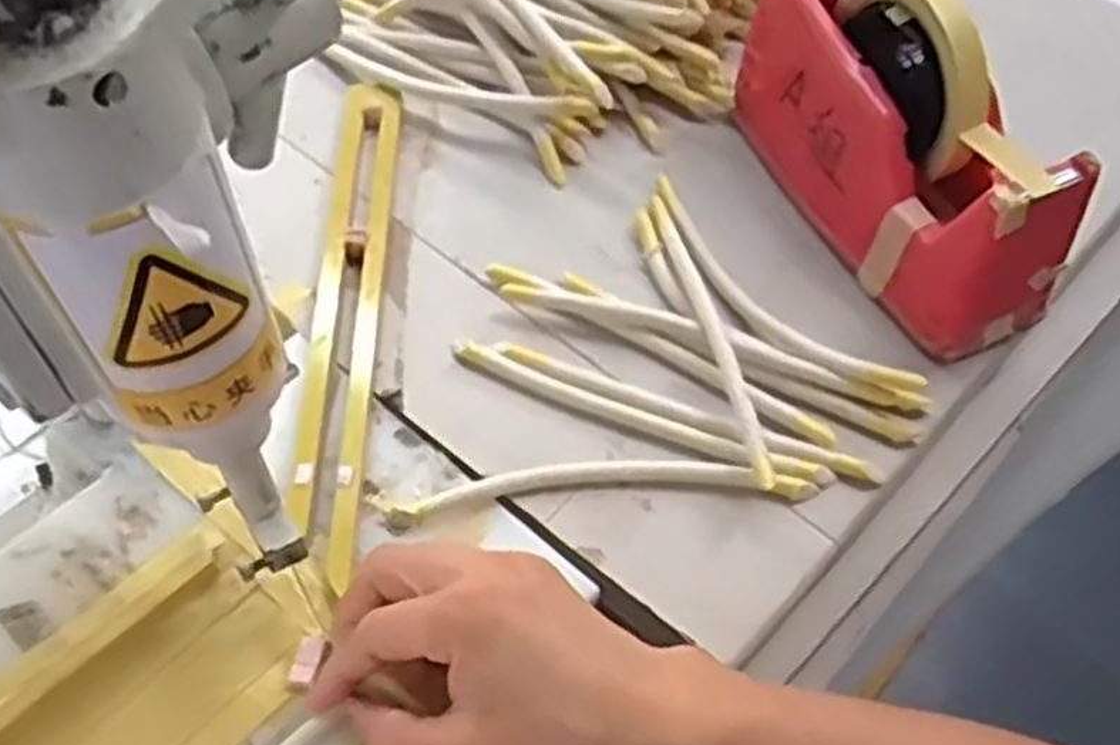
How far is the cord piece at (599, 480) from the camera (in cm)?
47.8
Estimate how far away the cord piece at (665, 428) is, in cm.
49.1
